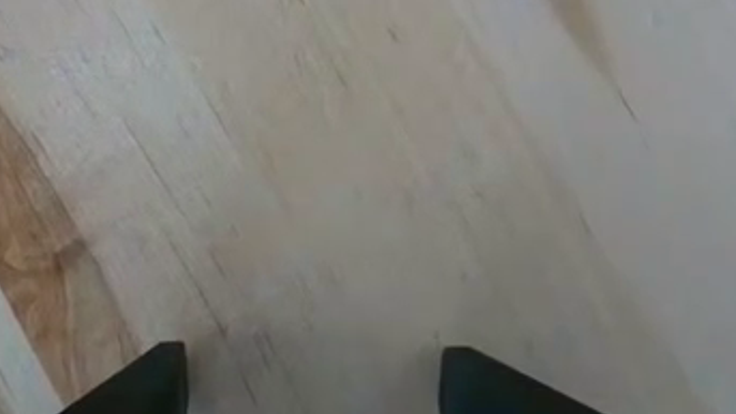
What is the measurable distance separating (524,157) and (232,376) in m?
0.06

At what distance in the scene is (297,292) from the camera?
4.51 inches

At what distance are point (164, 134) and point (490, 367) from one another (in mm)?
64

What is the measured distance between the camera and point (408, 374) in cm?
11.5

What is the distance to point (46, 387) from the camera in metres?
0.10

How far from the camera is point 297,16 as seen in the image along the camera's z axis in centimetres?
12.3

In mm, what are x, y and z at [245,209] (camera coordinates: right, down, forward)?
(-21, 0, 116)

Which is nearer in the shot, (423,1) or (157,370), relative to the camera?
(157,370)

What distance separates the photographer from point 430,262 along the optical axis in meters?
0.12

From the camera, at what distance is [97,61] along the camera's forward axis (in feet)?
0.38

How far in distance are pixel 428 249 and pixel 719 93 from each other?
0.06 meters

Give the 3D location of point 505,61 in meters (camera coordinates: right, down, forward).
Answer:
(0.023, -0.025, 0.129)

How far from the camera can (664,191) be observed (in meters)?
0.13

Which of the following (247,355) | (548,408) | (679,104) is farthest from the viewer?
(679,104)

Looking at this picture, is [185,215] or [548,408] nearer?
[548,408]

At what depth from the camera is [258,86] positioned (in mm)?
120

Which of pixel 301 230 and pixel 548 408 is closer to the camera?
pixel 548 408

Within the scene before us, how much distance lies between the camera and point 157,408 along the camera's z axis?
80mm

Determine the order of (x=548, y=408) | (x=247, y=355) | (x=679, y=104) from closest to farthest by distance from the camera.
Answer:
(x=548, y=408) < (x=247, y=355) < (x=679, y=104)

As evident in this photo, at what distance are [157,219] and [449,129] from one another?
2.05 inches

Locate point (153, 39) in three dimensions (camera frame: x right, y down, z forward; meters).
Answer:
(-0.037, -0.029, 0.118)

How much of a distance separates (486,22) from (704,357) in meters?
0.07

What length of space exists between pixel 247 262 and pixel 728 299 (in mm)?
81
